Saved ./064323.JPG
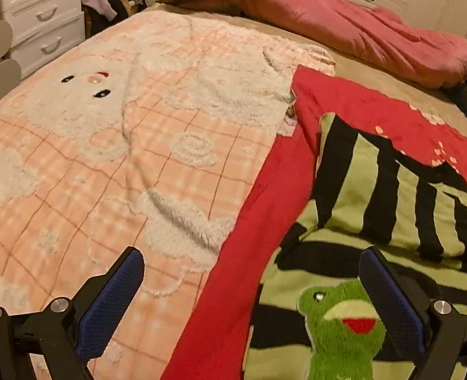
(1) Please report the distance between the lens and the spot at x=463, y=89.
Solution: 63.7 centimetres
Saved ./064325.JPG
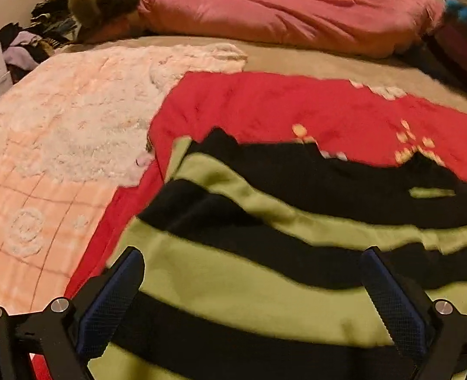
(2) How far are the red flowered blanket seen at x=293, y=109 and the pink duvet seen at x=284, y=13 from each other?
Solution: 42.5 centimetres
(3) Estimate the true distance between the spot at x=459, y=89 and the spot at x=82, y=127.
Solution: 91.9 centimetres
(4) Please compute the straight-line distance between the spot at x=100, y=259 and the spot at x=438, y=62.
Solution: 87.2 centimetres
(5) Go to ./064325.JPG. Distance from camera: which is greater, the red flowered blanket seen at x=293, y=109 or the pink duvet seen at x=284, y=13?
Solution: the pink duvet
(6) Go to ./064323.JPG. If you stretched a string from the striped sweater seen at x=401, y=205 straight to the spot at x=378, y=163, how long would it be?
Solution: 6.8 centimetres
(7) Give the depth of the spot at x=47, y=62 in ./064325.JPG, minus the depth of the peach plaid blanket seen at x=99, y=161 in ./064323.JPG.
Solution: 31.4 centimetres
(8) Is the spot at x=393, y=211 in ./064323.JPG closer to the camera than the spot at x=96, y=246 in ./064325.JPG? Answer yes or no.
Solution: no
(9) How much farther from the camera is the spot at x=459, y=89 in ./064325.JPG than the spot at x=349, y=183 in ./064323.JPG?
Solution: 22.2 centimetres
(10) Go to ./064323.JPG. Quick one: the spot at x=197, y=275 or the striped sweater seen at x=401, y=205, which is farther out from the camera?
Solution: the striped sweater seen at x=401, y=205
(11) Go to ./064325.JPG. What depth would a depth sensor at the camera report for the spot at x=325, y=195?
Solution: 21.1 centimetres
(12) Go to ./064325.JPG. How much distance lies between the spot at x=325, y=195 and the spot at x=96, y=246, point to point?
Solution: 19.9 centimetres
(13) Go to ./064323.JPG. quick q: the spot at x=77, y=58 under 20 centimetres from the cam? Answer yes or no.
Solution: no
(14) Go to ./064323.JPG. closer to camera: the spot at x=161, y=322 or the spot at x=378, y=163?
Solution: the spot at x=161, y=322
